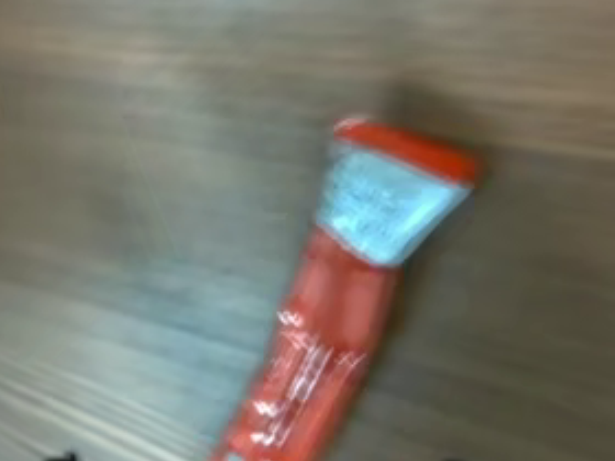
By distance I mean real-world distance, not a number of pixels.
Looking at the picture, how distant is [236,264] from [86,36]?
88 mm

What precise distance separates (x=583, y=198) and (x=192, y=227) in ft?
0.379

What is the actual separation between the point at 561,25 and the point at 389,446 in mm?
127

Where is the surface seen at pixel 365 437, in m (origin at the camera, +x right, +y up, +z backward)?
(0.017, -0.064, -0.220)

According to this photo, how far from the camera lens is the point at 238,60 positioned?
203mm

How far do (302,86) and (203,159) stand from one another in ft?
0.135

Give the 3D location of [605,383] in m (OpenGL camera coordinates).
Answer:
(0.074, -0.038, -0.183)

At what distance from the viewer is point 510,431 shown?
198 millimetres

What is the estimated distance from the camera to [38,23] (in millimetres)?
231

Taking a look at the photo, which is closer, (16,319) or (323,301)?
(323,301)

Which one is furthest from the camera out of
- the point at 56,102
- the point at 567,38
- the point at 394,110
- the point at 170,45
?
the point at 56,102

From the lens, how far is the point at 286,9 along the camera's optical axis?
19.2 centimetres

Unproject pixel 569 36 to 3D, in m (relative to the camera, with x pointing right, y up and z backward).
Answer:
(0.059, 0.044, -0.164)

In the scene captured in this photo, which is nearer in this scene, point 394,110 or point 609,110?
point 609,110

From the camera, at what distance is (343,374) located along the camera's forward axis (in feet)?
0.654

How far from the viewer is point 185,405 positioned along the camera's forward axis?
250mm

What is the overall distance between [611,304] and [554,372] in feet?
0.078

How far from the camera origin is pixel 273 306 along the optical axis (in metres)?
0.221

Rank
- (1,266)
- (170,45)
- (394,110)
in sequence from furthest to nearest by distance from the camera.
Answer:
(1,266), (170,45), (394,110)

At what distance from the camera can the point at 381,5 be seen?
0.593ft

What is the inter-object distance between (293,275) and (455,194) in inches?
2.41

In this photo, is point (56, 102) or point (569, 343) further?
point (56, 102)

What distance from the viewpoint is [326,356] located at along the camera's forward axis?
0.661 ft
